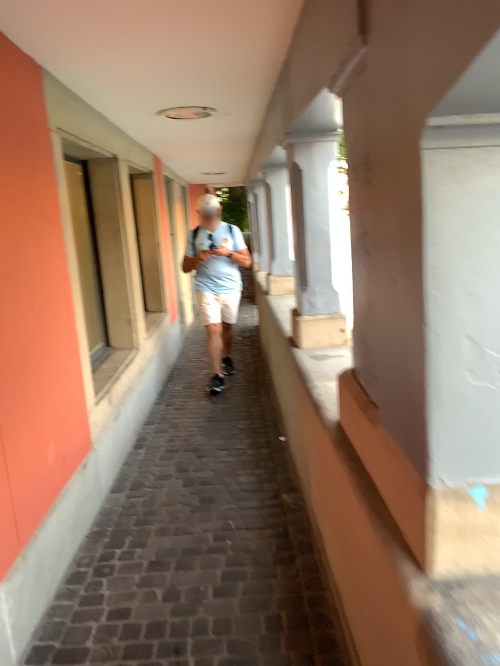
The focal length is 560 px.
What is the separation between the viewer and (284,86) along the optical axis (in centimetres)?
280

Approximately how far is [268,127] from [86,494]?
3.03m

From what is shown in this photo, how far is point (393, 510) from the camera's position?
132 centimetres

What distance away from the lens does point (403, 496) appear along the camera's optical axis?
1.24m

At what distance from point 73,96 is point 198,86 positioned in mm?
649

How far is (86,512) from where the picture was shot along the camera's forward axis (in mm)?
2604

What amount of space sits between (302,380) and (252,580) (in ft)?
3.07

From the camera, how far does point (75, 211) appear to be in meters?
3.12

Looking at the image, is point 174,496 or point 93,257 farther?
point 93,257

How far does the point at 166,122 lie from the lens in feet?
12.4

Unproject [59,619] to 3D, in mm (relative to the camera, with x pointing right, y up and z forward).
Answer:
(-706, -1065, 2053)

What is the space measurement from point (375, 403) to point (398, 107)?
790mm

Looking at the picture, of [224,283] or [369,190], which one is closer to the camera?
[369,190]

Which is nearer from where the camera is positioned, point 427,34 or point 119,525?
point 427,34

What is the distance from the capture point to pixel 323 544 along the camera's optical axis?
7.31ft

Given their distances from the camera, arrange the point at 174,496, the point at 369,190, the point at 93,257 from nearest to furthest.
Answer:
the point at 369,190
the point at 174,496
the point at 93,257

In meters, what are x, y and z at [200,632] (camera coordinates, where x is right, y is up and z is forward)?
(-0.18, -1.05, 1.94)

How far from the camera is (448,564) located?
112cm

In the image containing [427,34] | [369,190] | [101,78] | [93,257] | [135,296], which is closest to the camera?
[427,34]

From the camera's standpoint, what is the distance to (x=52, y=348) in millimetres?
2369

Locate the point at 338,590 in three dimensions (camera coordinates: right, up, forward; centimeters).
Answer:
(30, -89, 189)

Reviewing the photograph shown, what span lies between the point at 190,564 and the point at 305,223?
175 centimetres

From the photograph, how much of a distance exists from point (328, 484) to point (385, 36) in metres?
1.45
